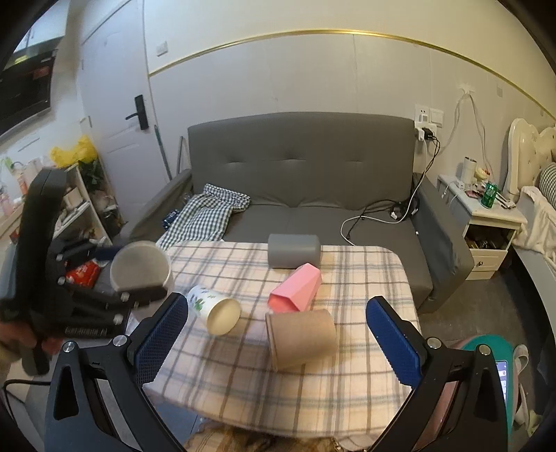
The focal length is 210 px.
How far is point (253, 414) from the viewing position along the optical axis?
0.706ft

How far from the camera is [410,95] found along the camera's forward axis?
2.314 ft

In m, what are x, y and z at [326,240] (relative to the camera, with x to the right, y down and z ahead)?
(0.188, 0.026, 0.813)

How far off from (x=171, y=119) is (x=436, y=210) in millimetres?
1448

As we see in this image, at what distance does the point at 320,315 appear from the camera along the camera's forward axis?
270 mm

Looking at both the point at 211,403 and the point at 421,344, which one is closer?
the point at 421,344

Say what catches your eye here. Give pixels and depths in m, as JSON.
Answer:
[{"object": "pink faceted cup", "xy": [295, 292], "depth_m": 0.321}, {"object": "brown cup", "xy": [300, 335], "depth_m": 0.245}, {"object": "grey sofa", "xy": [302, 167], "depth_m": 0.943}, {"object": "checked cloth", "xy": [205, 217], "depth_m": 0.911}, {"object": "dark grey cup", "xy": [294, 250], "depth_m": 0.408}, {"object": "plaid tablecloth", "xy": [365, 278], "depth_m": 0.399}]

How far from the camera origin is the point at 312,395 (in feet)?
0.771

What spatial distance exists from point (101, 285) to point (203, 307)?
139.7 cm

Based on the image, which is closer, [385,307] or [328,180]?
[385,307]

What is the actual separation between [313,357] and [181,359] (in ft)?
0.717

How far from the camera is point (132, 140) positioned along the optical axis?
3.885ft

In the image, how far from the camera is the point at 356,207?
964 mm

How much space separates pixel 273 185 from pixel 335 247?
2.030 feet

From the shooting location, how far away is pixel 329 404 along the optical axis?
8.65 inches

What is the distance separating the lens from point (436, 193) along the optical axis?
741mm

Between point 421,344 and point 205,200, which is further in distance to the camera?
point 205,200

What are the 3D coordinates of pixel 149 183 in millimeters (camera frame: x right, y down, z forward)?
(-973, -376, 1387)
